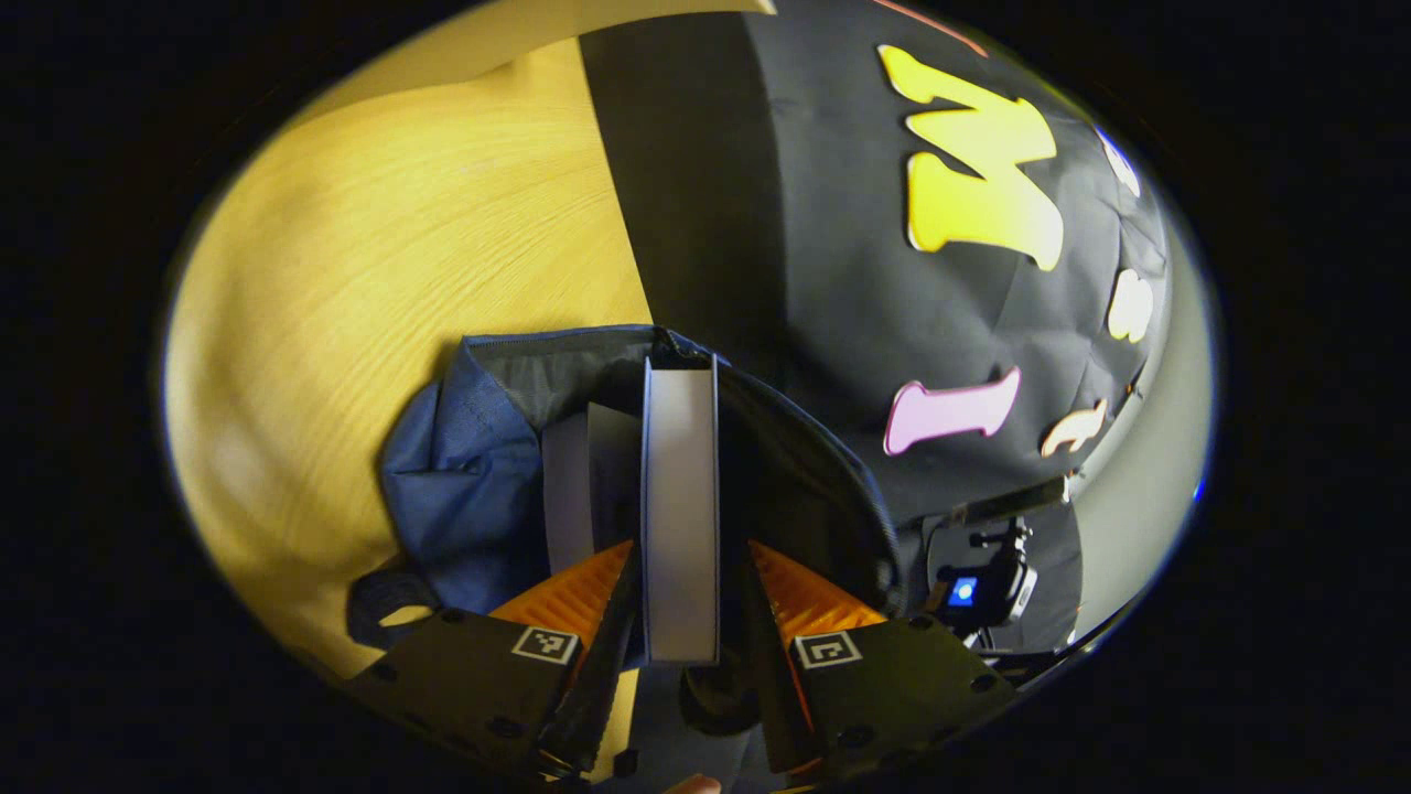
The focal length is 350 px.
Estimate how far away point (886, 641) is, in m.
0.06
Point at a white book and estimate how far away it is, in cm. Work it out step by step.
Pixel: (678, 406)
Endpoints: (641, 511), (716, 511)
Span in pixels = 716 − 641 = 75 px
Actual span ≈ 3.0 cm
Distance = focal length × actual span / span in pixels = 350 × 3.0 / 75 = 14.0 cm
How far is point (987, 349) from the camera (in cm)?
43.0
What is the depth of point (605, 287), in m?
0.31
